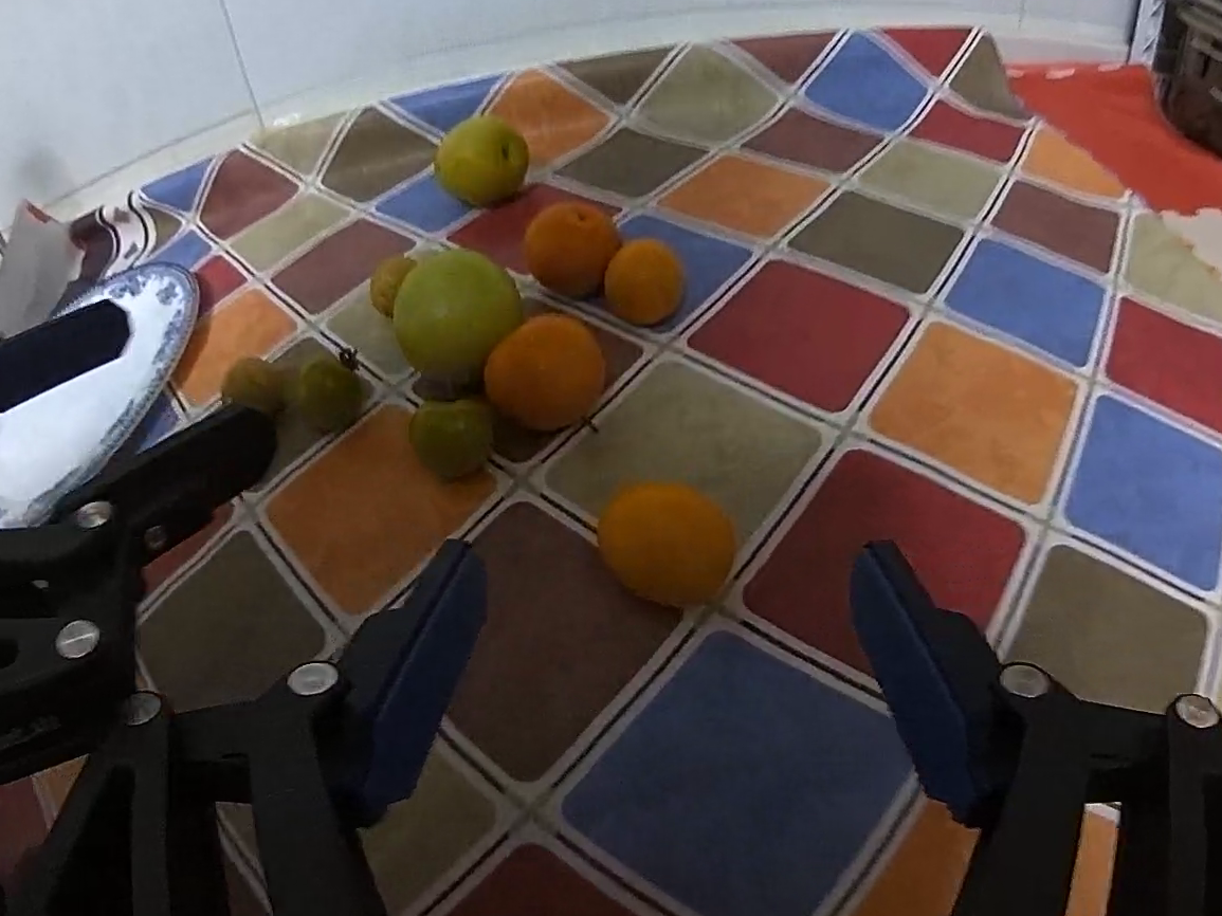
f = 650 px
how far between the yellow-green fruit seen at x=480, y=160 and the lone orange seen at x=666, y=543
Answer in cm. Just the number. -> 23.1
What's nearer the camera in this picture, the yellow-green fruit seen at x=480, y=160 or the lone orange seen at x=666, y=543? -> lone orange
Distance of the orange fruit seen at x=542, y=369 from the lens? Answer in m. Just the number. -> 0.202
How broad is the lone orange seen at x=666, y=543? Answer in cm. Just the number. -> 3.8
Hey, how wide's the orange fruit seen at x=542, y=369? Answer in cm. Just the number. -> 3.7
